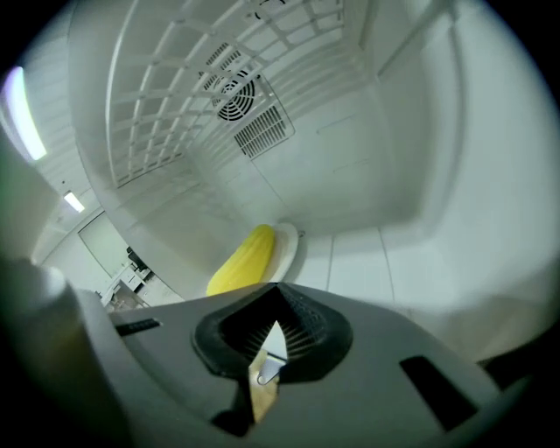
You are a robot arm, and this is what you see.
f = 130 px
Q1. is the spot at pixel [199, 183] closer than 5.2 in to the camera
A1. no

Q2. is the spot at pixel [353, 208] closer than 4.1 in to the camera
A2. no

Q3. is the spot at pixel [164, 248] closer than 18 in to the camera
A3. yes

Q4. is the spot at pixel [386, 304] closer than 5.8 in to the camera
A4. yes

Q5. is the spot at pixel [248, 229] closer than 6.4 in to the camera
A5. no

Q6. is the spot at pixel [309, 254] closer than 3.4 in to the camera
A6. no

